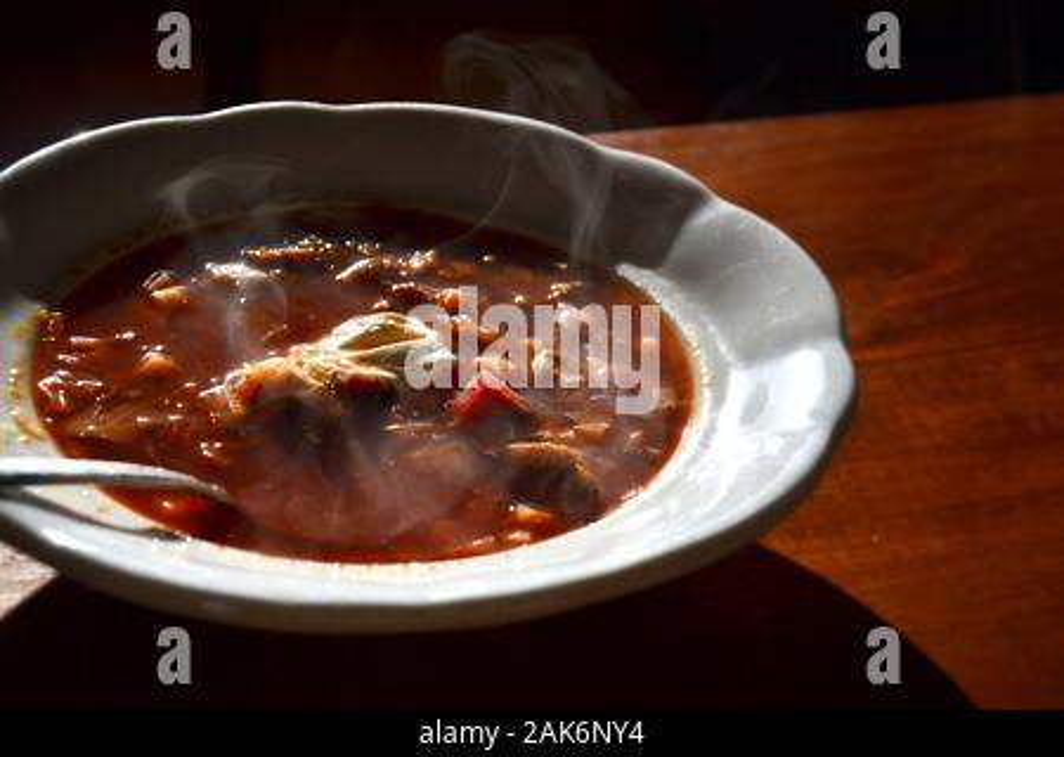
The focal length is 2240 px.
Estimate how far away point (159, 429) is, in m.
0.54
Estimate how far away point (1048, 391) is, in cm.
60.6
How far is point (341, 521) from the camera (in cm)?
51.3
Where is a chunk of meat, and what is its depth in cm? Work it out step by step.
Location: (552, 479)
Opposite edges: (502, 453), (599, 505)
Apparent span = √((599 − 502)² + (505 − 453)²) = 110 px
Actual span ≈ 2.6 cm
Distance = focal length × actual span / apparent span = 2240 × 2.6 / 110 = 52.9 cm
